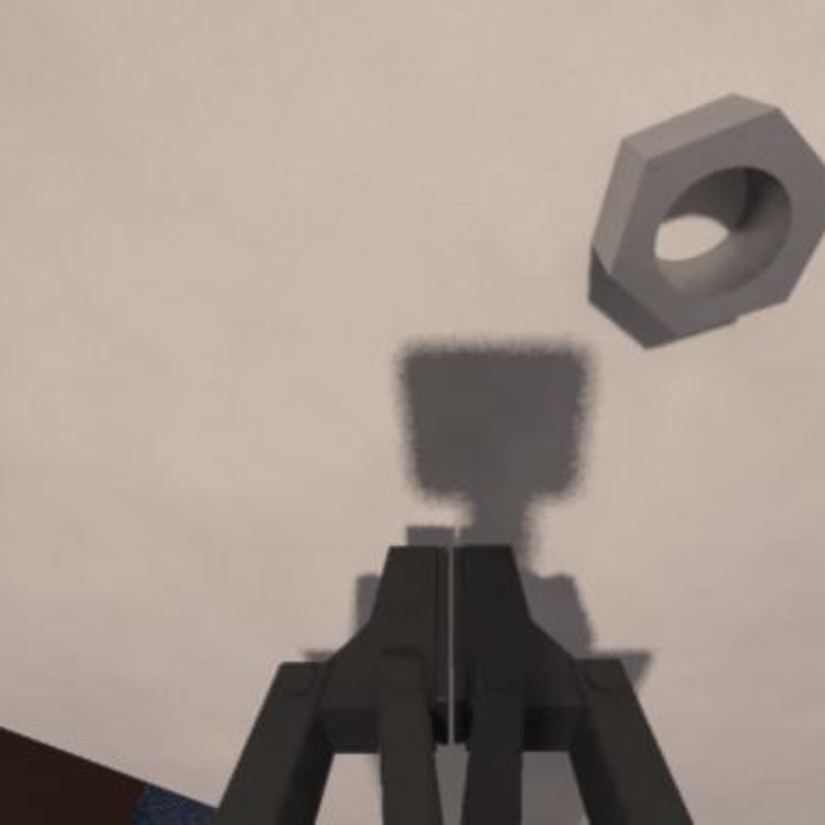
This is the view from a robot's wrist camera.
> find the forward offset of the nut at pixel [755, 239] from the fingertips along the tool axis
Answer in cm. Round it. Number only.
1
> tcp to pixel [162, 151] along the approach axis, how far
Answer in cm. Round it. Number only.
2
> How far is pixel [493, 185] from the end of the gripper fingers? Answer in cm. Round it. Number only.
7
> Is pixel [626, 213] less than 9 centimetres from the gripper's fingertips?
Yes.
